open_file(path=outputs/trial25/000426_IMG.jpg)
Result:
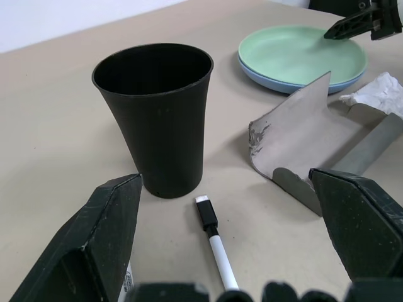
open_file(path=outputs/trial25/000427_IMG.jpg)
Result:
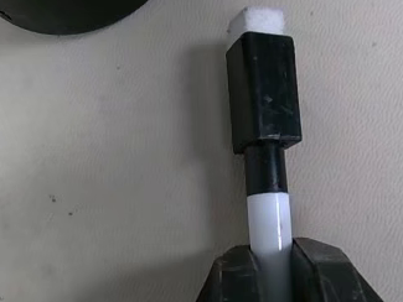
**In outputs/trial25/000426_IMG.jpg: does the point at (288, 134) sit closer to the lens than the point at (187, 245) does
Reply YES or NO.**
NO

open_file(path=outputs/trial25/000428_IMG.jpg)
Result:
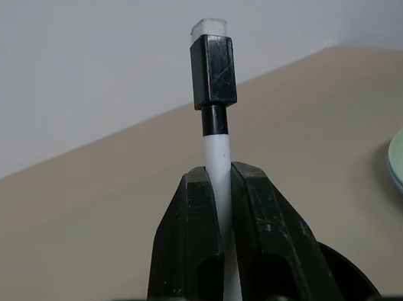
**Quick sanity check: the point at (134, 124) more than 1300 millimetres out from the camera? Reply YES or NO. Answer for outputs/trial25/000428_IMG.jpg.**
NO

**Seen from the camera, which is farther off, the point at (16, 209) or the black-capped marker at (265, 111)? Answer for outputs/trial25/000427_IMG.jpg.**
It's the point at (16, 209).

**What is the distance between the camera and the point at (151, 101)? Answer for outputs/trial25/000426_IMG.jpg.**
It's roughly 144 millimetres from the lens.

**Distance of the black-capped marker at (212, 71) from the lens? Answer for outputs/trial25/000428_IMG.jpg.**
94 millimetres from the camera.

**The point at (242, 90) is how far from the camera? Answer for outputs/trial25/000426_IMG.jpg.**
Roughly 359 millimetres.

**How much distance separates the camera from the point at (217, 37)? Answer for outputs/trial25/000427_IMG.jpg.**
124 millimetres.

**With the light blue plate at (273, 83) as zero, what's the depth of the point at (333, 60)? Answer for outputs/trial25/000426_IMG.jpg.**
Estimated 58 millimetres.

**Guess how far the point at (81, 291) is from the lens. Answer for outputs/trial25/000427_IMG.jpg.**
Close to 110 millimetres.

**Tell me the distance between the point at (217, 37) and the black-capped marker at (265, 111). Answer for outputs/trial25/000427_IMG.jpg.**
About 36 millimetres.

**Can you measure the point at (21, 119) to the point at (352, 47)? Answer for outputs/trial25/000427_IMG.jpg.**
About 83 millimetres.

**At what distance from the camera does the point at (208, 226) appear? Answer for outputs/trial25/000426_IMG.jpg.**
About 197 millimetres.

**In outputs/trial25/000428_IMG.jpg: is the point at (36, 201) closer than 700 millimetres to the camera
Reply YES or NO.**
YES

